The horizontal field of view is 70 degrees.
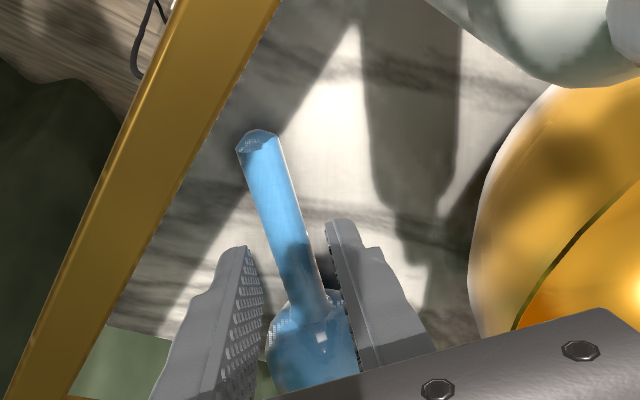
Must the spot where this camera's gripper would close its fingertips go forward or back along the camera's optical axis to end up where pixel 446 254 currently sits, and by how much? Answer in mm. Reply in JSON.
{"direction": "forward", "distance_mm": 43}

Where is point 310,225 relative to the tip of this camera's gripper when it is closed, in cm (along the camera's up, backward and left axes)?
(1.3, -1.8, -0.6)

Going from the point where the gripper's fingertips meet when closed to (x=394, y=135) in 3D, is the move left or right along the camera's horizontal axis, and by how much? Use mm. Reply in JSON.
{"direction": "right", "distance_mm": 40}

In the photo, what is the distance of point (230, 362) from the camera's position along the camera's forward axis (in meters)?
0.11

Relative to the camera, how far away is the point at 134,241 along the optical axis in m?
0.12

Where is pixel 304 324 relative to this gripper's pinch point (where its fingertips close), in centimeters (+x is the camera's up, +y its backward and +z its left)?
(-2.8, -0.9, -0.4)

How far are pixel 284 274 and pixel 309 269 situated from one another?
1.0 centimetres

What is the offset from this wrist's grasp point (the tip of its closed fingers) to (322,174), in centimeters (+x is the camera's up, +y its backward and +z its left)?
(3.4, -0.3, -1.2)

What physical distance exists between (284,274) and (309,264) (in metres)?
0.01

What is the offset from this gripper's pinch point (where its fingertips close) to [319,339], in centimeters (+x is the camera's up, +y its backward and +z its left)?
(-3.3, -0.4, -1.0)

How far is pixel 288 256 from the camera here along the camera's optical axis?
178 mm

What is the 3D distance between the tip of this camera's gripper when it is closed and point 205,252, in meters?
0.04

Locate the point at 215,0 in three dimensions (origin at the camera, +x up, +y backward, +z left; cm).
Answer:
(4.0, -9.3, 2.1)

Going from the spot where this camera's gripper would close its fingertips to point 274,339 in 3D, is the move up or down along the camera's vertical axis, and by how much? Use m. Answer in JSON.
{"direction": "down", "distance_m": 0.036}

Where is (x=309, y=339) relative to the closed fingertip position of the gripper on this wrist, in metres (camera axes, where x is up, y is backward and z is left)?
(-0.033, -0.005, -0.006)

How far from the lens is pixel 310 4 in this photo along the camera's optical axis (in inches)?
5.78

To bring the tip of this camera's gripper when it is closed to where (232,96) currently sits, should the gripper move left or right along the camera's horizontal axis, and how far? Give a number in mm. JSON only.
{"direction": "left", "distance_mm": 20}

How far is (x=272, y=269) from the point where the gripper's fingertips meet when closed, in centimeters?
3.3

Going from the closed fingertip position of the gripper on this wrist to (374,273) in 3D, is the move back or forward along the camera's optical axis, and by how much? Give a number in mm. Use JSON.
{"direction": "back", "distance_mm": 57}

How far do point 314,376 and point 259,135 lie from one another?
99 mm
